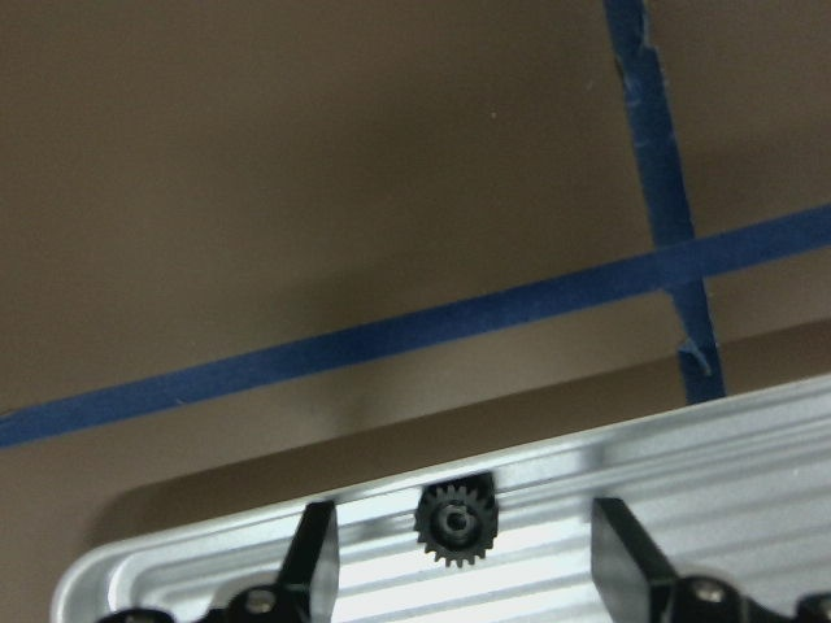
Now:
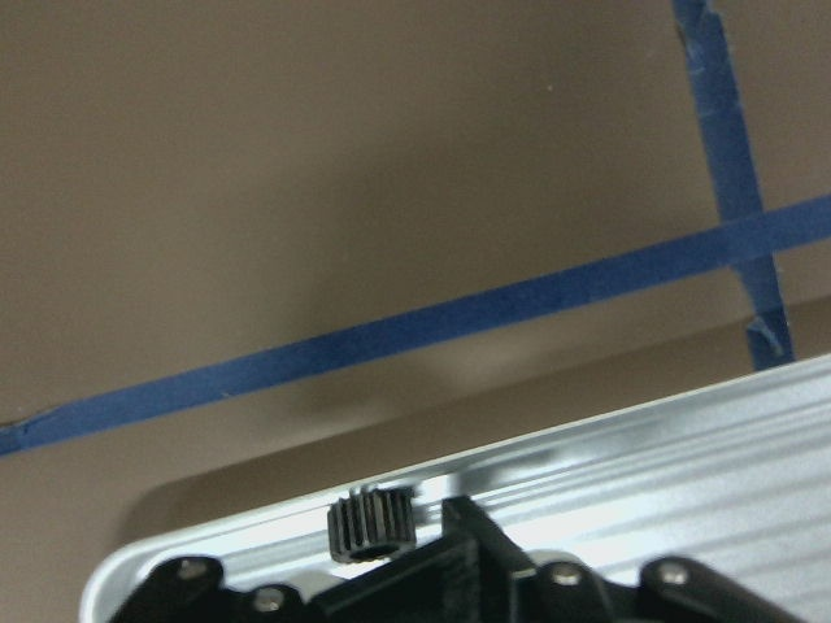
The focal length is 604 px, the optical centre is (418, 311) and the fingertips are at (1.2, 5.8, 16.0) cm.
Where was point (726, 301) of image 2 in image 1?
[660, 323]
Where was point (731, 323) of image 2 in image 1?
[664, 345]
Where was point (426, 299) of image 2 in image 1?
[374, 314]
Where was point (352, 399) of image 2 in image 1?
[302, 411]
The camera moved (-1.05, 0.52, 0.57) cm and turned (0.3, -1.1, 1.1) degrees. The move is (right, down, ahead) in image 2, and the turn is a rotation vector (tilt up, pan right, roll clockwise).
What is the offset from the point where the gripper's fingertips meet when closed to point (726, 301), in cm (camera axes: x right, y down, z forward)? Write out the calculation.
Match in image 1: (660, 323)
Lens distortion: small
With the camera's turn undone = (660, 323) rotated by (-0.3, 1.1, -1.1) degrees = (674, 321)
Parallax in x = 674 - 726 = -52 px
Pixels from centre = 674 - 418 = 256 px
Depth = (focal length × move right - pixels from centre × move ahead) / parallax = (604 × (-1.05) - 256 × 0.57) / (-52) = (-634.2 - 145.92) / (-52) = -780.12 / (-52) = 15.0 cm
Right of the camera = (x - centre x) × depth / focal length = (726 - 418) × 15.0 / 604 = 7.6 cm
Down from the camera = (y - centre y) × depth / focal length = (301 - 311) × 15.0 / 604 = -0.2 cm
Offset = (right, down, depth) - fingertips = (7.6, -0.2, 15.0) - (1.2, 5.8, 16.0) = (6.4, -6.0, -1.0) cm
Between the fingers? no
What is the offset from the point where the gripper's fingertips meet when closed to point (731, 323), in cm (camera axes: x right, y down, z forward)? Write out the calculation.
Match in image 1: (664, 345)
Lens distortion: small
With the camera's turn undone = (664, 345) rotated by (-0.3, 1.1, -1.1) degrees = (678, 344)
Parallax in x = 678 - 731 = -53 px
Pixels from centre = 678 - 418 = 260 px
Depth = (focal length × move right - pixels from centre × move ahead) / parallax = (604 × (-1.05) - 260 × 0.57) / (-53) = (-634.2 - 148.2) / (-53) = -782.4 / (-53) = 14.8 cm
Right of the camera = (x - centre x) × depth / focal length = (731 - 418) × 14.8 / 604 = 7.7 cm
Down from the camera = (y - centre y) × depth / focal length = (323 - 311) × 14.8 / 604 = 0.3 cm
Offset = (right, down, depth) - fingertips = (7.7, 0.3, 14.8) - (1.2, 5.8, 16.0) = (6.5, -5.5, -1.2) cm
Between the fingers? no
